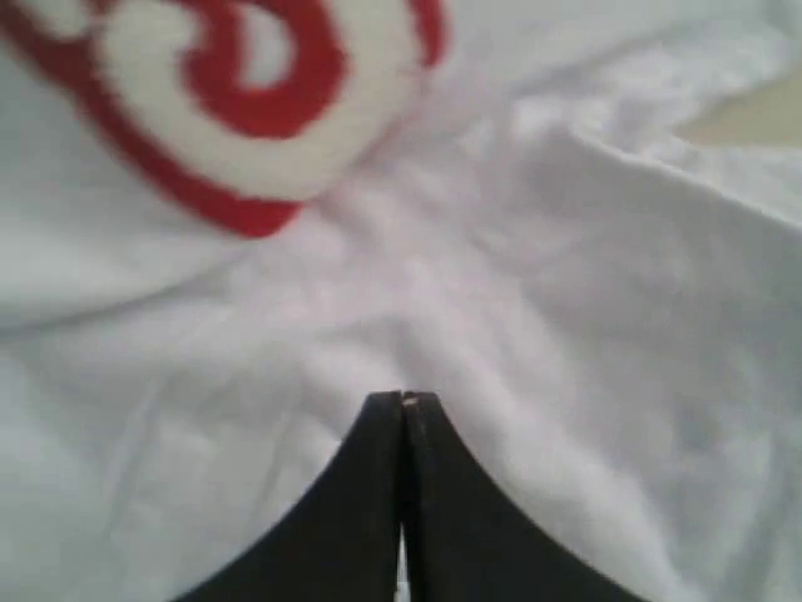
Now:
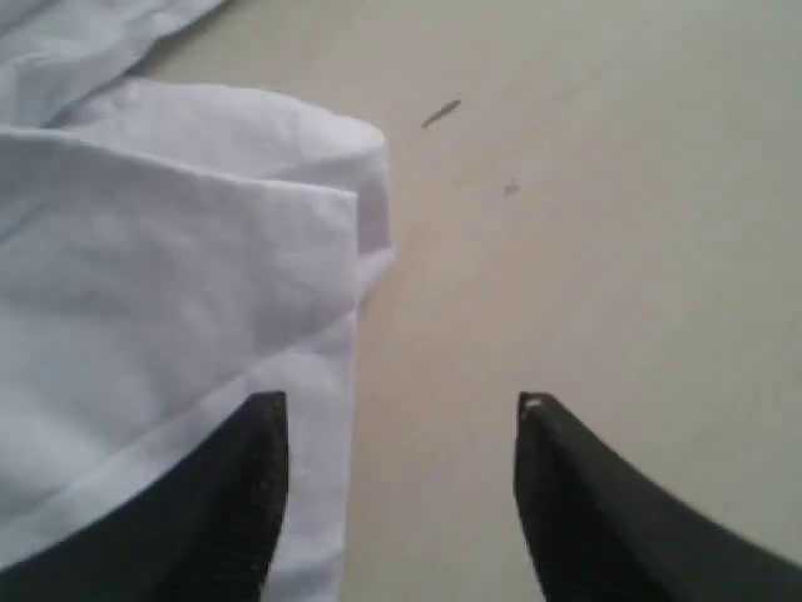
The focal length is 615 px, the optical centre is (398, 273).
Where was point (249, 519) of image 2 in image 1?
on the gripper
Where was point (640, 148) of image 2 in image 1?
out of view
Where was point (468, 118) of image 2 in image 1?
out of view
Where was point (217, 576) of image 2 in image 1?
on the gripper
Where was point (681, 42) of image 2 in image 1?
out of view
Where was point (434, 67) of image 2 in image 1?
out of view
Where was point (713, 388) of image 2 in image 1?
out of view
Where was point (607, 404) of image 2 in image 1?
out of view
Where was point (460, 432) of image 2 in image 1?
out of view
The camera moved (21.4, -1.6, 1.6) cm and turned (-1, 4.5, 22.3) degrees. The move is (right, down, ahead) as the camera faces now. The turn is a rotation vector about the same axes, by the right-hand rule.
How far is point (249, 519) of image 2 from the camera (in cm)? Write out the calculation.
In image 1: it moves with the camera, so can't triangulate
Depth ≈ 9.4 cm
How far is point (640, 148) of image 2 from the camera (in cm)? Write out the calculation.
In image 1: out of view, so can't triangulate
Depth ≈ 19.7 cm
